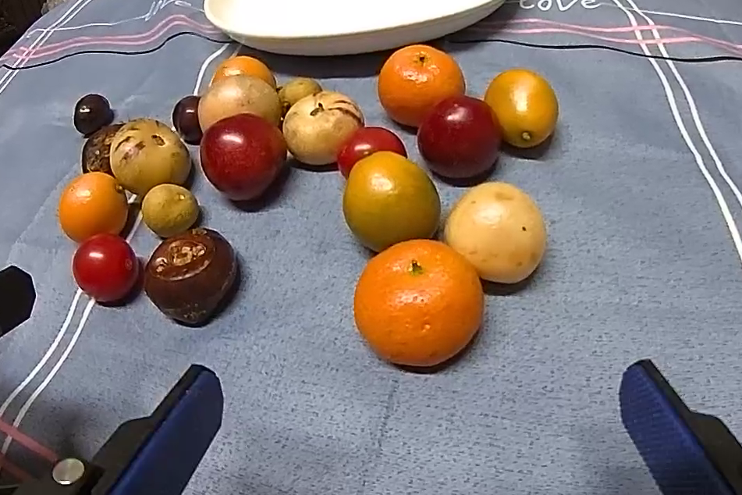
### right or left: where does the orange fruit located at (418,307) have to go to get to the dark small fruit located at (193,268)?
left

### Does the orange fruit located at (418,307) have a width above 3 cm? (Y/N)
Y

